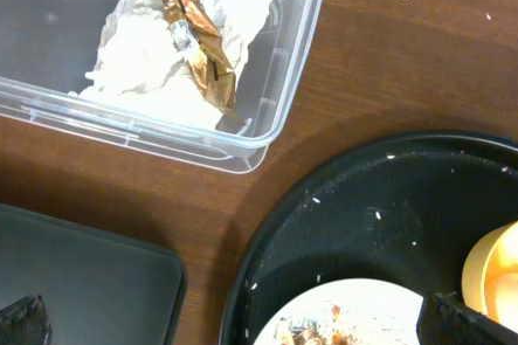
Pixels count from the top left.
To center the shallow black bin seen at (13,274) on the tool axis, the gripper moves 182 mm to the left and 132 mm down.
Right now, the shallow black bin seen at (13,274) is 282 mm from the gripper tips.
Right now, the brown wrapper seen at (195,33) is 253 mm from the gripper tips.
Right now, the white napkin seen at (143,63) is 262 mm from the gripper tips.
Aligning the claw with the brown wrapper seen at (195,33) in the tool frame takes 32 mm to the left and 45 mm up.
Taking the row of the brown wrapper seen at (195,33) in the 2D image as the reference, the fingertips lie below it.
